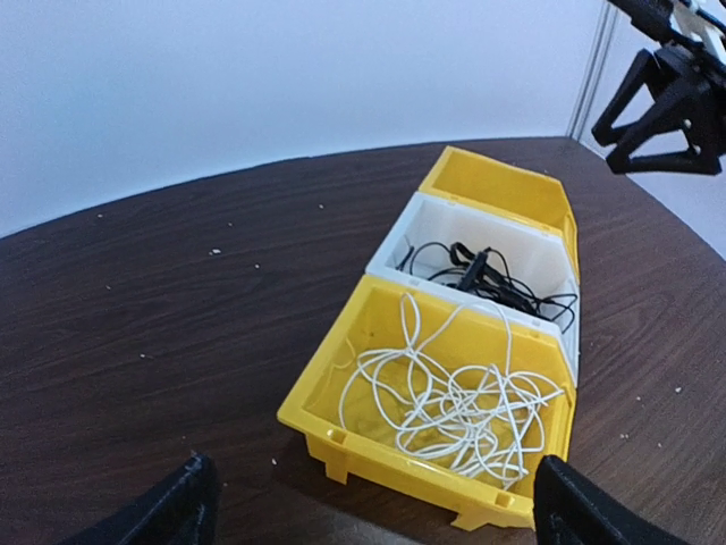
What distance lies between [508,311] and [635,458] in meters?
0.180

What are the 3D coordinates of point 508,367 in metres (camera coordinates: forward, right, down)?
(0.244, 0.092, 0.057)

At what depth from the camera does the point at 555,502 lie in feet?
0.235

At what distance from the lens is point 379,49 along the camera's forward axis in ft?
1.642

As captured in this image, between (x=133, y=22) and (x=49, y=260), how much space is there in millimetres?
317

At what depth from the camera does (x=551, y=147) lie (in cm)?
67.1

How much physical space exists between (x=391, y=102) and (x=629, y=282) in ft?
1.447

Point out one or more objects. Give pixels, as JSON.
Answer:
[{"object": "white cable", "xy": [465, 397]}]

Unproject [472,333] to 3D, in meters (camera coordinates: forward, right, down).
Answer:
(0.248, 0.067, 0.033)

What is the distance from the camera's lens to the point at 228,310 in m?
0.332

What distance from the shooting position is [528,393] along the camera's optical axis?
24.0 cm

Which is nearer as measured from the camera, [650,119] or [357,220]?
[650,119]

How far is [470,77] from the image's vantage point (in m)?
0.589

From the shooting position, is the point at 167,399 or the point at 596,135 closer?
the point at 596,135

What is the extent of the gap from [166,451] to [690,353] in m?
0.516

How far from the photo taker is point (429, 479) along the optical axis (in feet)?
0.554

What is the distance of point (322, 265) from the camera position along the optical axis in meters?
0.382

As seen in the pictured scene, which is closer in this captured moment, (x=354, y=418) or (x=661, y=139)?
(x=354, y=418)
